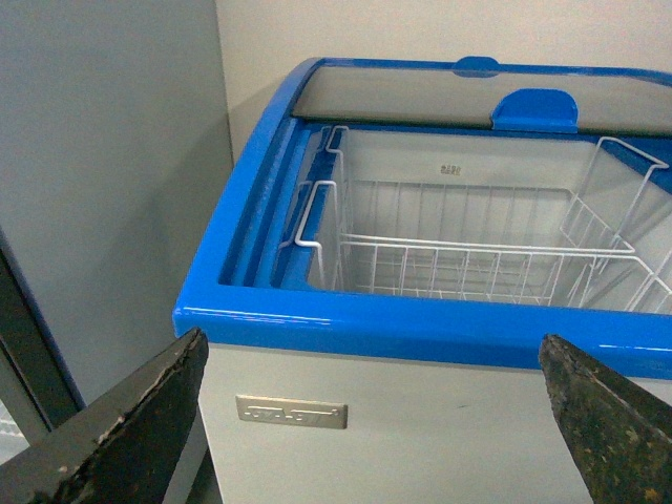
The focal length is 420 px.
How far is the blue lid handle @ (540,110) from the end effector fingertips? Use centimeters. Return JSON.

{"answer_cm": 41}

